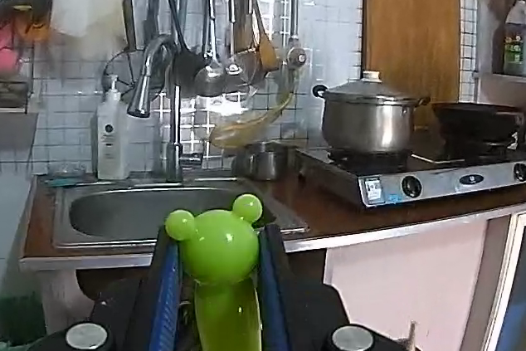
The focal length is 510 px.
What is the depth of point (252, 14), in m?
1.463
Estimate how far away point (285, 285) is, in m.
0.091
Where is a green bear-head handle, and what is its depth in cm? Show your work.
Pixel: (219, 244)
Opposite edges: (180, 253), (257, 235)
Size in pixels = √((257 - 180)² + (253 - 235)²) = 79 px
Actual size ≈ 1.7 cm
Depth = focal length · actual size / size in pixels = 510 · 1.7 / 79 = 11.0 cm
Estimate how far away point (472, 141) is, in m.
1.368
